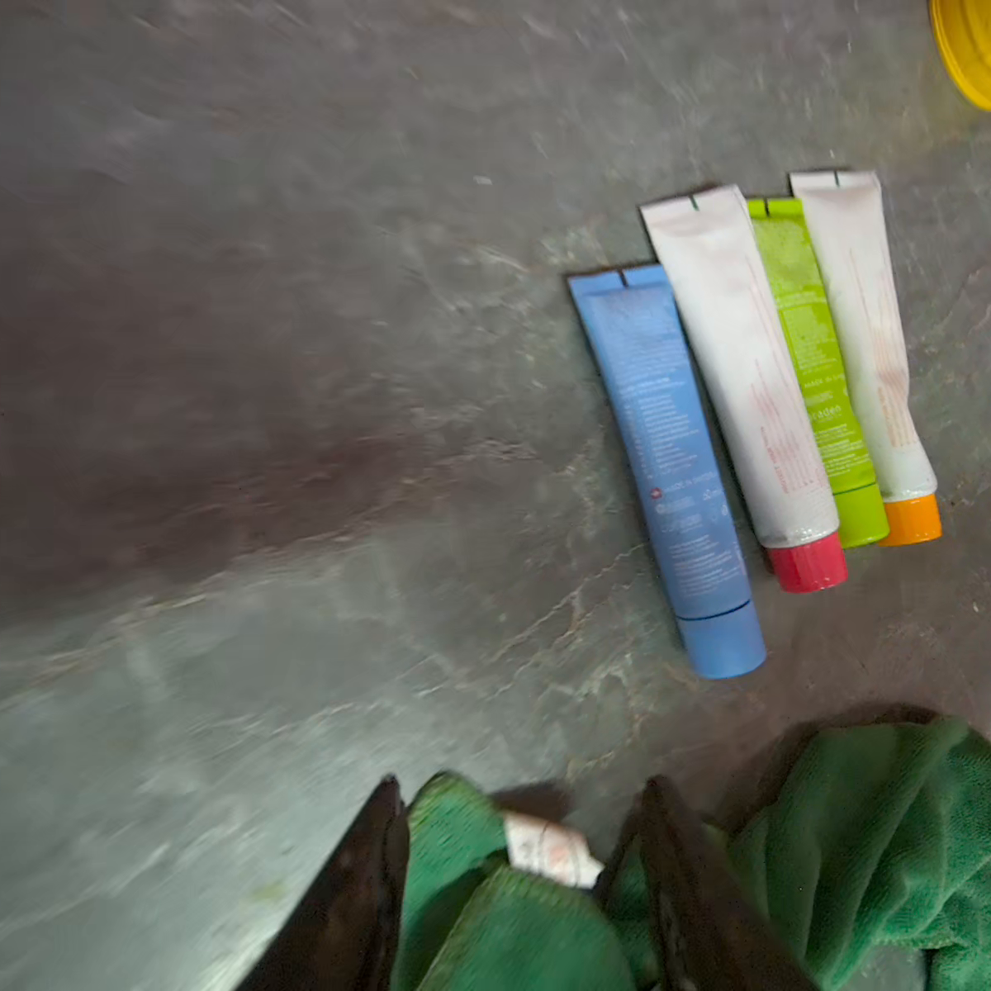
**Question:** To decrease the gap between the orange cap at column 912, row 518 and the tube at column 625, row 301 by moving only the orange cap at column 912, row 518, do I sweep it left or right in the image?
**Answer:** left

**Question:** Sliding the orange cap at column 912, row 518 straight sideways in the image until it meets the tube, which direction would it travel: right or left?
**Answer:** left

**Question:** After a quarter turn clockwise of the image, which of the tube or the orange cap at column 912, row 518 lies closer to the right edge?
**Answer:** the tube

